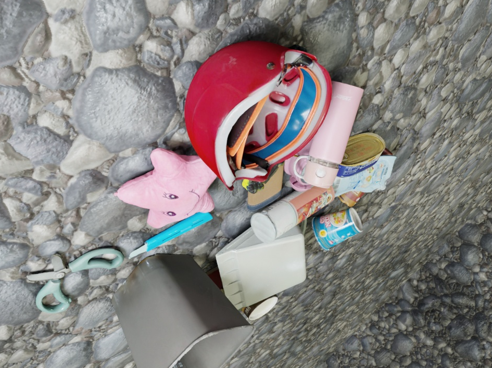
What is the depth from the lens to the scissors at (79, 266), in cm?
83.9
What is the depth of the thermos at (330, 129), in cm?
90.8
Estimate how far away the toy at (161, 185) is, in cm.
78.0
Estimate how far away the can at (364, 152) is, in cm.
110.4
